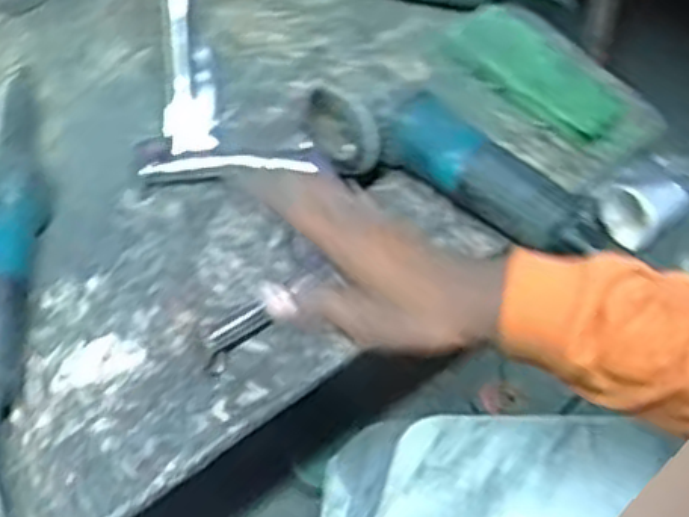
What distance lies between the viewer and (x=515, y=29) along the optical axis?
3.272 ft

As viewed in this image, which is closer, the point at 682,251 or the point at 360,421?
the point at 360,421

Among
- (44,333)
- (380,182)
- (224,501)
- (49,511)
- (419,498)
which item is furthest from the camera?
(224,501)

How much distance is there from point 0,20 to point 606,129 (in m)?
0.645

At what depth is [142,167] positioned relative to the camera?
0.924m

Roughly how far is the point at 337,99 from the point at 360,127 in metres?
0.035

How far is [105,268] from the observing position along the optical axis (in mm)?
882

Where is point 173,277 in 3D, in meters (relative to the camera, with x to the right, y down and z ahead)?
(-0.156, 0.017, 0.884)

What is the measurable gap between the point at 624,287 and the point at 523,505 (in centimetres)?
19.0

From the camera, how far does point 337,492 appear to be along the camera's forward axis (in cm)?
91.4

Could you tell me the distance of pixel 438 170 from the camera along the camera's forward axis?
0.890 metres

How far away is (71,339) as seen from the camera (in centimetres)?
84.5

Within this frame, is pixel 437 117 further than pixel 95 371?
Yes

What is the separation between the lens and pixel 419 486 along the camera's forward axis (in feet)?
2.234

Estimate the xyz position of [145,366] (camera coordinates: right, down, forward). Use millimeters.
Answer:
(-170, 92, 832)

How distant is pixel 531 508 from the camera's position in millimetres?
655

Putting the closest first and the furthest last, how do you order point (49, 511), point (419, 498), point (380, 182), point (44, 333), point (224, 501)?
point (419, 498) < point (49, 511) < point (44, 333) < point (380, 182) < point (224, 501)

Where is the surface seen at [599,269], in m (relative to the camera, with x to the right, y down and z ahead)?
(0.136, 0.006, 0.538)

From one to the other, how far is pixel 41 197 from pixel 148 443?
26.7 centimetres

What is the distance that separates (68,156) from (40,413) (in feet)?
0.868

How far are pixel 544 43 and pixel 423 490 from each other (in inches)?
20.00

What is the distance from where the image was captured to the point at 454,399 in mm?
1154

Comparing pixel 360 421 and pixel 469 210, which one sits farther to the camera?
pixel 360 421
